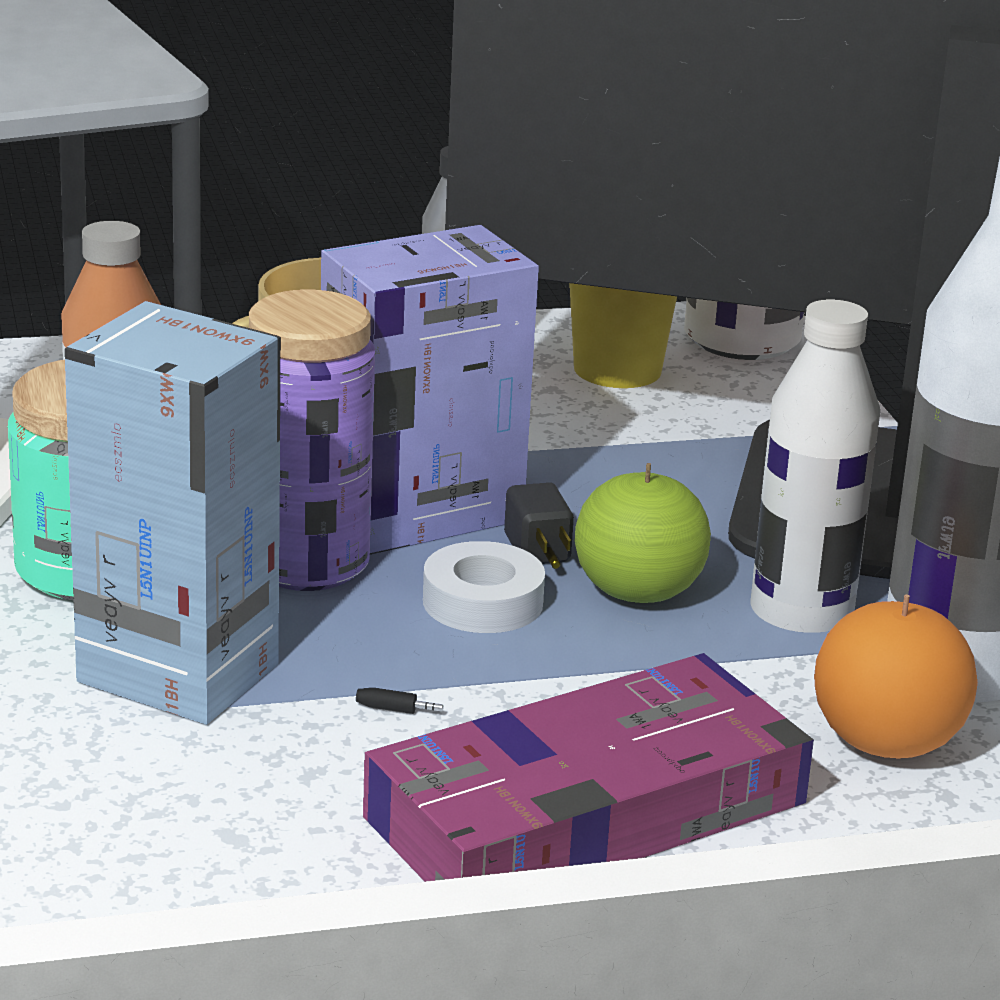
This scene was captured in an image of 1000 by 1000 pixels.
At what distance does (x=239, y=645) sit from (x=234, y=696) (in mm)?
26

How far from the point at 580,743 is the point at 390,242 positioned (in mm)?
333

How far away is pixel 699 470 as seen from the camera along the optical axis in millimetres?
1441

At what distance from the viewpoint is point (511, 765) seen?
1099mm

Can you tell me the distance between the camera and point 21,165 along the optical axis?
11.780 ft

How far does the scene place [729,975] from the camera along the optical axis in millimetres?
882

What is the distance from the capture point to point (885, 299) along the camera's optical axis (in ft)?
4.434

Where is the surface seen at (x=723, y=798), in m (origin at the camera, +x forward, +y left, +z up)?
(1.114, -0.099, -0.132)

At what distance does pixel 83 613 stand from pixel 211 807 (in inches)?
4.95

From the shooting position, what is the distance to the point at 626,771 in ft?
3.605

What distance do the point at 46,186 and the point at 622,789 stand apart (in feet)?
8.506

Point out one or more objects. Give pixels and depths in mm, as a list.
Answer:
- plug (393,700): 1194 mm
- box (588,775): 1095 mm

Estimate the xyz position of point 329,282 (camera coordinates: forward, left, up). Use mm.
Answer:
(1309, 89, 113)

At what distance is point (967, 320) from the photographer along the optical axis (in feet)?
3.780

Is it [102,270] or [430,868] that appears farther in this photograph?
[102,270]

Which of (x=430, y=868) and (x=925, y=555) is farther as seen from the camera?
(x=925, y=555)

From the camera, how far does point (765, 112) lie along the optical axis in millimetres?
1319

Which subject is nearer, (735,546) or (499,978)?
(499,978)
